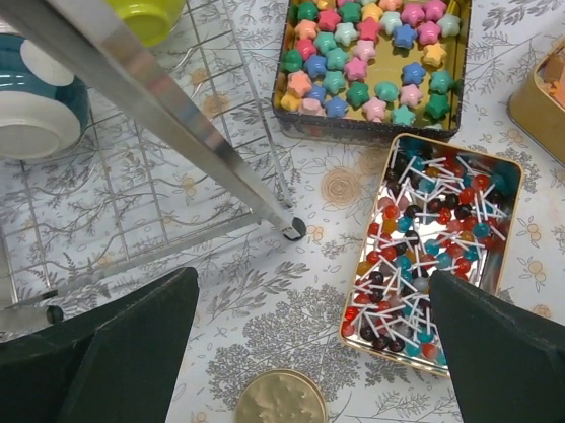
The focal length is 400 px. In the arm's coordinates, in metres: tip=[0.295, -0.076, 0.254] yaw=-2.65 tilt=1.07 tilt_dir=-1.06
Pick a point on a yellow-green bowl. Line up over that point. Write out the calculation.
Yellow-green bowl: pixel (142, 4)
Where the gripper would land: (328, 297)
Offset right in the image ≈ -0.153 m
Offset up in the image ≈ 0.240 m
Image right, in the arm's axes = (cos(yaw), sin(yaw)) = (cos(-2.65), sin(-2.65)) = (-0.882, -0.472)
Image up, in the arm's axes = (-sin(yaw), cos(yaw)) = (0.472, -0.882)
Move = offset right * image right + offset up * image up = -0.153 * (-0.882, -0.472) + 0.240 * (0.472, -0.882) = (0.248, -0.139) m
New position = tip + move = (0.295, -0.076) + (0.248, -0.139) = (0.543, -0.215) m
Distance to move = sqrt(0.248^2 + (-0.139)^2) = 0.284 m
Lined up before moving (within 0.02 m)? 0.284 >= 0.02, so no
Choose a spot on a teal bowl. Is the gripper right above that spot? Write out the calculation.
Teal bowl: pixel (36, 93)
Where the gripper would land: (328, 297)
Offset right in the image ≈ -0.231 m
Offset up in the image ≈ 0.156 m
Image right, in the arm's axes = (cos(yaw), sin(yaw)) = (cos(-2.65), sin(-2.65)) = (-0.882, -0.472)
Image up, in the arm's axes = (-sin(yaw), cos(yaw)) = (0.472, -0.882)
Move = offset right * image right + offset up * image up = -0.231 * (-0.882, -0.472) + 0.156 * (0.472, -0.882) = (0.277, -0.029) m
New position = tip + move = (0.295, -0.076) + (0.277, -0.029) = (0.572, -0.105) m
Distance to move = sqrt(0.277^2 + (-0.029)^2) = 0.279 m
Lined up (within 0.02 m)? 0.279 >= 0.02, so no
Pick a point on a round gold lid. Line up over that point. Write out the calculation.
Round gold lid: pixel (281, 419)
Where the gripper would land: (328, 297)
Offset right in the image ≈ -0.042 m
Offset up in the image ≈ -0.109 m
Image right, in the arm's axes = (cos(yaw), sin(yaw)) = (cos(-2.65), sin(-2.65)) = (-0.882, -0.472)
Image up, in the arm's axes = (-sin(yaw), cos(yaw)) = (0.472, -0.882)
Move = offset right * image right + offset up * image up = -0.042 * (-0.882, -0.472) + (-0.109) * (0.472, -0.882) = (-0.014, 0.116) m
New position = tip + move = (0.295, -0.076) + (-0.014, 0.116) = (0.281, 0.040) m
Distance to move = sqrt((-0.014)^2 + 0.116^2) = 0.117 m
Lined up before moving (within 0.02 m)? 0.117 >= 0.02, so no
